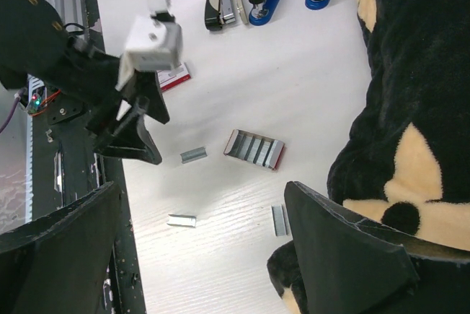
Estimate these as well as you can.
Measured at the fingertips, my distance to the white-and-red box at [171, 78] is 38.1 centimeters.
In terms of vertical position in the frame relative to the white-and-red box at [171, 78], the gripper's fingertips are further down.
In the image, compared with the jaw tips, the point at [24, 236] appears lower.
